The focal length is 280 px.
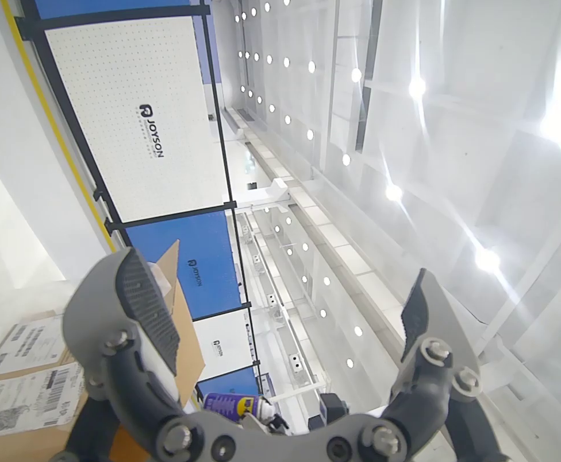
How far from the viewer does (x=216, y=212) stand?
8.885 ft

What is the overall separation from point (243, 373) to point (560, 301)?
459.8 centimetres

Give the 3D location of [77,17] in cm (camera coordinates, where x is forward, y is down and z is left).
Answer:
(168.7, -132.2, 125.1)

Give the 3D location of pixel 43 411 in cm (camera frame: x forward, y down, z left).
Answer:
(23.9, 17.5, 23.2)

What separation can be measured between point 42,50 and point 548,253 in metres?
5.558

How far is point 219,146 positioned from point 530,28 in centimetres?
415.3

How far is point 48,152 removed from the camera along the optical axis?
5.755 ft

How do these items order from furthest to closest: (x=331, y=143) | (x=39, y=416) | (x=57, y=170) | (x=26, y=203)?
1. (x=331, y=143)
2. (x=57, y=170)
3. (x=26, y=203)
4. (x=39, y=416)

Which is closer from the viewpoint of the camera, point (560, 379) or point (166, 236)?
point (166, 236)

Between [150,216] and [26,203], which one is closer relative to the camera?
[26,203]

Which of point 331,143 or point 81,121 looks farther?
point 331,143

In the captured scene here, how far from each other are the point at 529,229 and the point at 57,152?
541.1 centimetres

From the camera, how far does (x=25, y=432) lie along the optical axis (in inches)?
8.64

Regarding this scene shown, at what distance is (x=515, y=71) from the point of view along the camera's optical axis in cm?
355.1

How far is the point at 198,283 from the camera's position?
121.56 inches

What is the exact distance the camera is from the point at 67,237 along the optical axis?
1.768 m

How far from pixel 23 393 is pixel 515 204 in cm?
518.2

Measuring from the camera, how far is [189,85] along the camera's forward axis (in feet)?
6.868

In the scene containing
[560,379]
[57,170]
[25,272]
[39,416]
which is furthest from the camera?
[560,379]

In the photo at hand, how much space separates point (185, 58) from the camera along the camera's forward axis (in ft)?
6.531

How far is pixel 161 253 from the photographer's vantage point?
9.069 ft

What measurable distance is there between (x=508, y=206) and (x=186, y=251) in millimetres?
4510

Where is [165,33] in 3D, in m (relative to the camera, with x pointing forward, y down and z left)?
(1.868, -1.312, 0.761)
